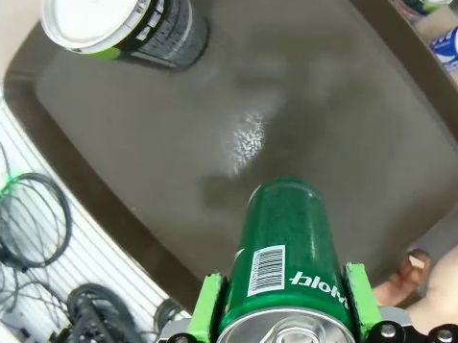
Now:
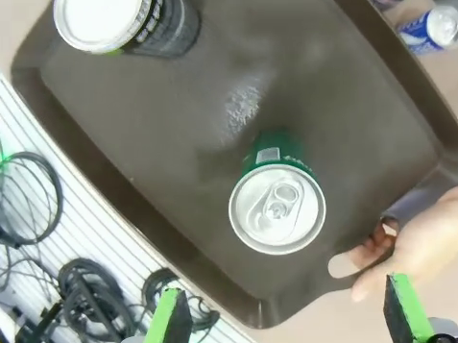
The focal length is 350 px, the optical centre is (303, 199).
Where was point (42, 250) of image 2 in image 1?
[51, 273]
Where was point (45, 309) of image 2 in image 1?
[54, 333]
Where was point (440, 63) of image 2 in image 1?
out of view
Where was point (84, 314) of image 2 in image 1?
[93, 340]
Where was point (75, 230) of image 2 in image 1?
[84, 254]
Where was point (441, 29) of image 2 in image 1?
out of view
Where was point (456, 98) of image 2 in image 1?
out of view
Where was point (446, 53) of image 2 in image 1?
out of view
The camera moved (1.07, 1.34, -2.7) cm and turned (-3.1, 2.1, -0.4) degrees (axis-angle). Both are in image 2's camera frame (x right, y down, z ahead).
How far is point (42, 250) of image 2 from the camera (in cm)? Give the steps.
Match in image 1: (51, 273)
Lens distortion: too large to triangulate
Estimated depth ≈ 67.5 cm
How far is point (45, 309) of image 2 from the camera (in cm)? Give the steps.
Match in image 1: (54, 333)
Lens distortion: too large to triangulate
Estimated depth ≈ 70.6 cm
